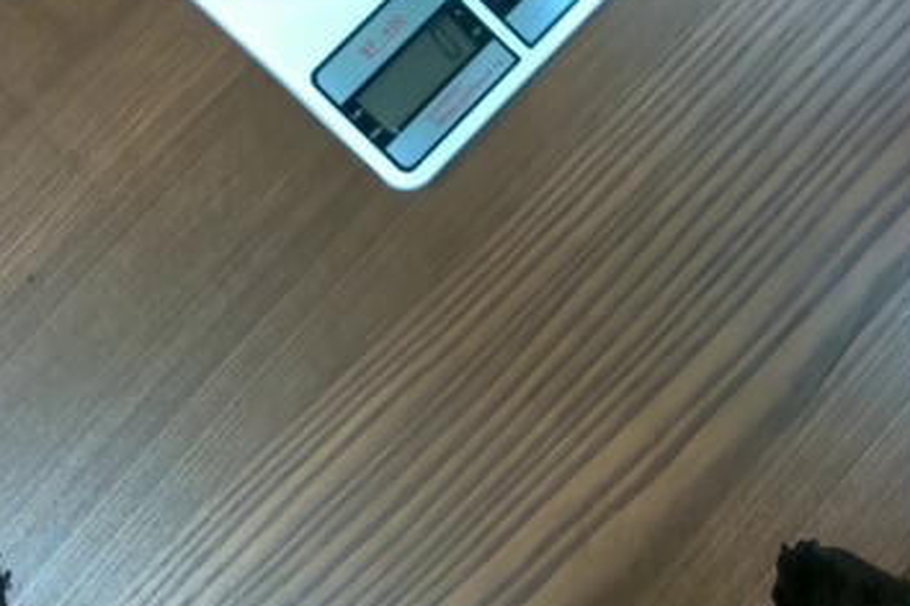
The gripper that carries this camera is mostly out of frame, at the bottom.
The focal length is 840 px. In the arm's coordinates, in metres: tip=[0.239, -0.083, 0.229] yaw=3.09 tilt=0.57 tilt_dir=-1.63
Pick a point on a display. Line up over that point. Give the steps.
Display: pixel (439, 50)
Spot straight below the gripper: (405, 438)
Error right in the image ≈ 0.012 m
Error up in the image ≈ 0.154 m
Image right, in the arm's axes = (cos(yaw), sin(yaw)) = (cos(3.09), sin(3.09)) = (-0.999, 0.052)
Image up, in the arm's axes = (-sin(yaw), cos(yaw)) = (-0.052, -0.999)
Move = error right * image right + error up * image up = 0.012 * (-0.999, 0.052) + 0.154 * (-0.052, -0.999) = (-0.020, -0.153) m
Goal = tip + move = (0.239, -0.083) + (-0.020, -0.153) = (0.219, -0.236) m
Distance to move = sqrt((-0.020)^2 + (-0.153)^2) = 0.154 m
Lined up already (within 0.02 m)? 0.154 >= 0.02, so no
